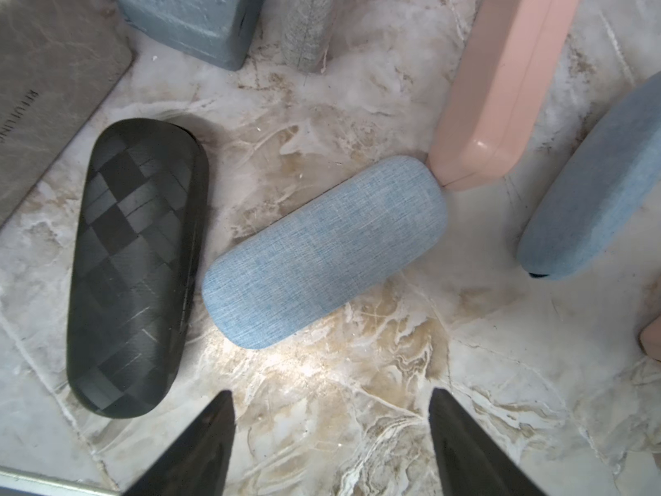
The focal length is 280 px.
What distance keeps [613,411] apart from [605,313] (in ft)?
0.26

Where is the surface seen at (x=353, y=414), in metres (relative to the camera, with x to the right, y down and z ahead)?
(0.017, 0.115, 0.207)

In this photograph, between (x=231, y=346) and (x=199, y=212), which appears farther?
(x=231, y=346)

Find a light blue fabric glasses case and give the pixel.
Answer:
(325, 253)

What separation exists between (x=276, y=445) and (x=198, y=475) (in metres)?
0.15

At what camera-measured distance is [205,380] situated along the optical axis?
0.636ft

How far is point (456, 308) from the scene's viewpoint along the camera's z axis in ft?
0.70

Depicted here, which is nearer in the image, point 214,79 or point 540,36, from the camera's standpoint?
point 540,36

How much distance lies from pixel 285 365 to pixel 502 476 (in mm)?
159

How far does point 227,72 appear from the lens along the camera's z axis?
18.6 cm

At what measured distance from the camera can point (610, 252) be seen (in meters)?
0.23

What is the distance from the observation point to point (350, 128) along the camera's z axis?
0.20m

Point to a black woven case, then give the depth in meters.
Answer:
(137,266), 0.150 meters

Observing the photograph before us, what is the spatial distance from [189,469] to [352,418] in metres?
0.16

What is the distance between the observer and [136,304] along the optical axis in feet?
0.49

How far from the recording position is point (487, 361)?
0.22 metres

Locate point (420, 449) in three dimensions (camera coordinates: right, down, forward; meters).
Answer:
(0.069, 0.145, 0.214)

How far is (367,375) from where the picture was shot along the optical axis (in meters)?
0.21

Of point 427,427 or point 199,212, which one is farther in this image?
point 427,427
